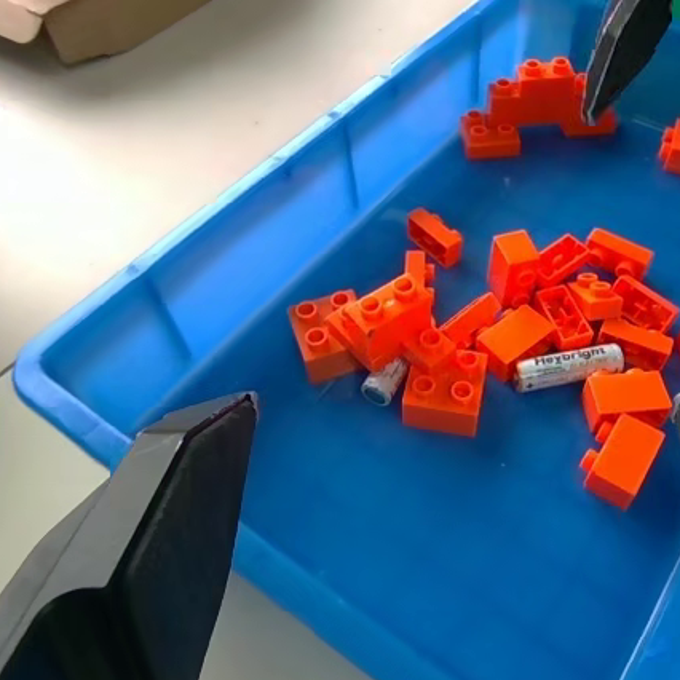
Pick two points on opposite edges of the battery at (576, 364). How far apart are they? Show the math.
True size ≈ 4.4 cm
Endpoints: (514, 377), (622, 356)
Size in pixels = √((622 − 514)² + (377 − 356)²) = 110 px
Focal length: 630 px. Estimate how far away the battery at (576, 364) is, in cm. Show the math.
Distance from the camera = focal length × true size ÷ size in pixels = 630 × 4.4 ÷ 110 = 25.2 cm
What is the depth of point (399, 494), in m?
0.234
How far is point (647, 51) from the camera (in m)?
0.228
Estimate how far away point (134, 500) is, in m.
0.066
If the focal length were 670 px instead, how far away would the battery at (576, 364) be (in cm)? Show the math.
Distance from the camera = focal length × true size ÷ size in pixels = 670 × 4.4 ÷ 110 = 26.8 cm
